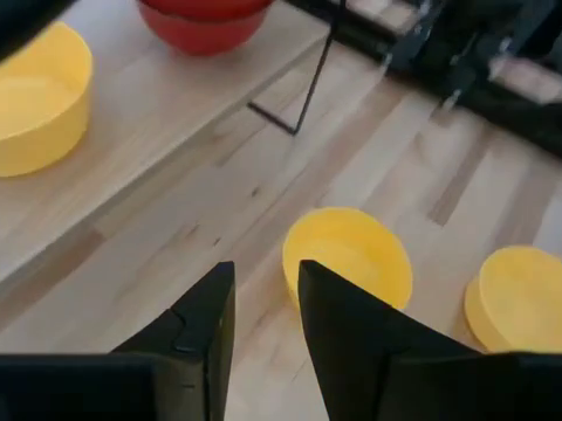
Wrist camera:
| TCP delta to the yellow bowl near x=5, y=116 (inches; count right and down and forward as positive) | -6.7, -1.2, 6.8 |
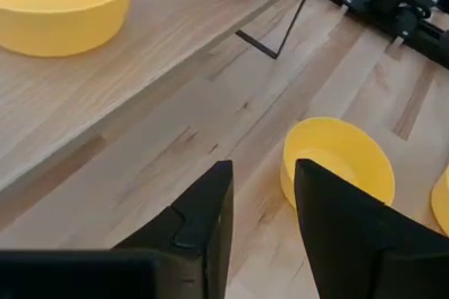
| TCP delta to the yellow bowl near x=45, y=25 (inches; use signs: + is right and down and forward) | -4.7, -1.3, 4.6 |
